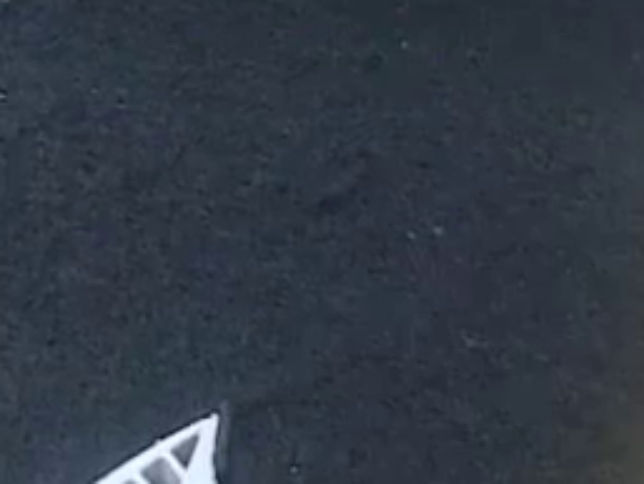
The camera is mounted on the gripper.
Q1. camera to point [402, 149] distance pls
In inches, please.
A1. 10.1

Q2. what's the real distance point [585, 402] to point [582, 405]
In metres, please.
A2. 0.001

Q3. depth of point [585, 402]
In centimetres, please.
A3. 22.2

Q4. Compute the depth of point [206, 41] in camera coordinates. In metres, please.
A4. 0.266

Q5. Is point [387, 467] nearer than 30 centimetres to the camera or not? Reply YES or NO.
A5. YES

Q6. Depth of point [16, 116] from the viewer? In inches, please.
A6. 9.5

